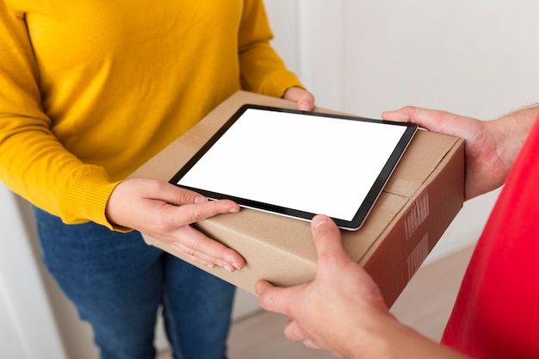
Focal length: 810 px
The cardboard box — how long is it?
35.7 cm.
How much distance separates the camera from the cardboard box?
85.7 cm.
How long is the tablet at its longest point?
26.8 cm.
